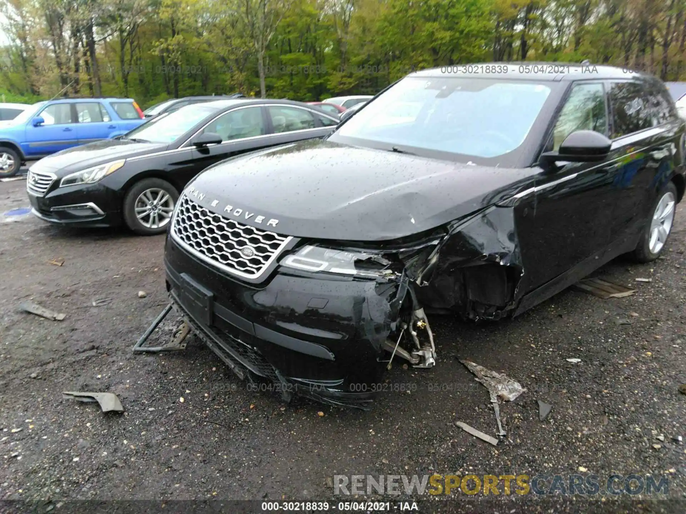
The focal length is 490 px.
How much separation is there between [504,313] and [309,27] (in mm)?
36849

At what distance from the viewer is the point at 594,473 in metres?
2.23

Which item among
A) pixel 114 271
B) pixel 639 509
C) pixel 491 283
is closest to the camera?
pixel 639 509

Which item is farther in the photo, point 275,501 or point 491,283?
point 491,283

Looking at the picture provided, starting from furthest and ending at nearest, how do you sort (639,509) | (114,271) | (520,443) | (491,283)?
(114,271) → (491,283) → (520,443) → (639,509)

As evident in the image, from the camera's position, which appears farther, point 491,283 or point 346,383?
point 491,283

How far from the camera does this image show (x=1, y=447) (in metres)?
2.36

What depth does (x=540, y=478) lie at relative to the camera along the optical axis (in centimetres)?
221

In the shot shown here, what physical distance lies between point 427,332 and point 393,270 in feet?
3.42

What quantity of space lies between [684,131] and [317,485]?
473 centimetres

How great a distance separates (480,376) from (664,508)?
1090mm

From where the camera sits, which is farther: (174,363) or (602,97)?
(602,97)

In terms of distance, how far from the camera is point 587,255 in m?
3.57

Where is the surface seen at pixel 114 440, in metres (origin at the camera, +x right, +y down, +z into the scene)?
(-1.13, 0.91, 2.40)

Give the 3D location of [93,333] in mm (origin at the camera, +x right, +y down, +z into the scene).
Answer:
(-1760, 541, 3441)

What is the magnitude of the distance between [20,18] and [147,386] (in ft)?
119

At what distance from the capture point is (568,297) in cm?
404

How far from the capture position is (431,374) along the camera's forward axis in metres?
2.97

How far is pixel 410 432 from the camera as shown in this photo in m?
2.48

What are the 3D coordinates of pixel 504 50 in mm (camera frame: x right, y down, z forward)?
(11188, -14311, 33844)

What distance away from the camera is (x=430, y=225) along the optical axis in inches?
93.7

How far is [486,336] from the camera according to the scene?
3.41 metres

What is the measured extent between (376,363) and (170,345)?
5.18 feet
